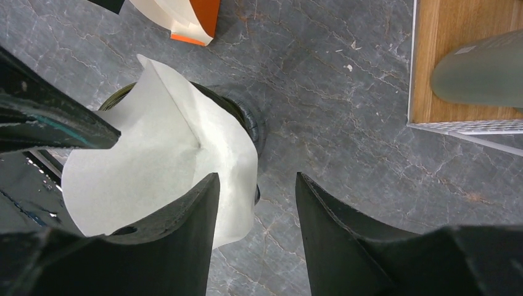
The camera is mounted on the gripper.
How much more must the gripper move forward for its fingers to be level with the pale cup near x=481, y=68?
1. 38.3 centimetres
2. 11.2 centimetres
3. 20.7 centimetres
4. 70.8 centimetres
2
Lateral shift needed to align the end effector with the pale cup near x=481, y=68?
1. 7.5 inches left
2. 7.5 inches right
2
